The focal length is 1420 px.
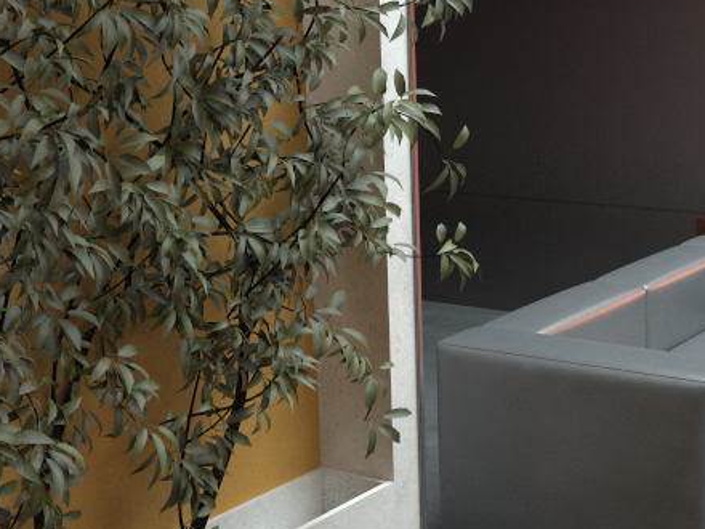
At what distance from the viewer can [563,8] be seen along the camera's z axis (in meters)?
6.84

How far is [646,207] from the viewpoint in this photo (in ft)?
22.2

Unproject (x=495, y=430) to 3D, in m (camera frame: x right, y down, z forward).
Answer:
(0.42, 0.49, 4.16)

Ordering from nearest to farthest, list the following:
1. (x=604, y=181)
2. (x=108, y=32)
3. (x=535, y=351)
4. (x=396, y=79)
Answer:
1. (x=108, y=32)
2. (x=396, y=79)
3. (x=535, y=351)
4. (x=604, y=181)

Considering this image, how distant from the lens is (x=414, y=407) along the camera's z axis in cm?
389

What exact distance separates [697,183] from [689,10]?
0.81m

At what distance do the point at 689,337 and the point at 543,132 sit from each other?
2065 millimetres

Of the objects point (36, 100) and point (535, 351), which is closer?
point (36, 100)

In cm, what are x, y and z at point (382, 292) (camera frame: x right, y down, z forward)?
(8, 7, 376)

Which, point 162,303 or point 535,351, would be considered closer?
point 162,303

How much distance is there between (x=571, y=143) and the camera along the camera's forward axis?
695cm

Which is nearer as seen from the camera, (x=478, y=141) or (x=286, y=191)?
(x=286, y=191)

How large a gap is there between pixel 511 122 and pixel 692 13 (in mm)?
1136

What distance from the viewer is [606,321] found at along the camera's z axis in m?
4.64

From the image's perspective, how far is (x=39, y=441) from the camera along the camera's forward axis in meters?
2.71

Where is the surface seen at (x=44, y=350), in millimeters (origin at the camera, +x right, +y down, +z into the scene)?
(-660, 184, 3189)

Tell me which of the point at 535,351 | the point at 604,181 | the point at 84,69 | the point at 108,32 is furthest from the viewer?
the point at 604,181

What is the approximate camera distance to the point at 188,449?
3.18 meters

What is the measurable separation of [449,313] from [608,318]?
2752mm

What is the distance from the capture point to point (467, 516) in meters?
4.29

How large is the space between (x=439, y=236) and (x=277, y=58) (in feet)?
2.01

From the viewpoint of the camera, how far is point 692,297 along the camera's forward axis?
17.0ft

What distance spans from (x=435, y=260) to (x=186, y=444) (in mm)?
4364
